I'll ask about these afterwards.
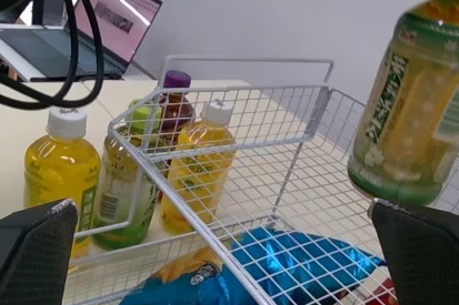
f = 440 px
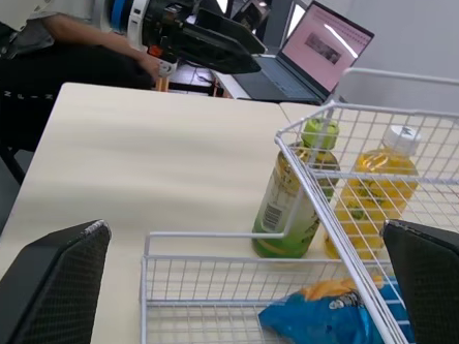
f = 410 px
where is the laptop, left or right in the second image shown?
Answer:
right
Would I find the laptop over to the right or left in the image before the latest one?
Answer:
left
